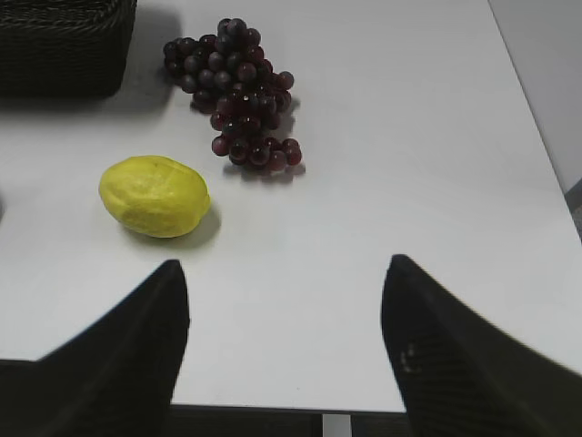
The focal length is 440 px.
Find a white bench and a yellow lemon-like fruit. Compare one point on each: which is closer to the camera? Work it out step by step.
White bench: at (436, 137), depth ≈ 48.6 cm
Yellow lemon-like fruit: at (155, 195), depth ≈ 34.8 cm
Depths: 34.8 < 48.6
Answer: yellow lemon-like fruit
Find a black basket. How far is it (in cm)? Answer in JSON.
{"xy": [64, 46], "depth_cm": 41.4}
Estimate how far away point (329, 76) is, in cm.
54.1
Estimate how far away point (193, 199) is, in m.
0.358
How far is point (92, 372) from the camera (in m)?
0.070
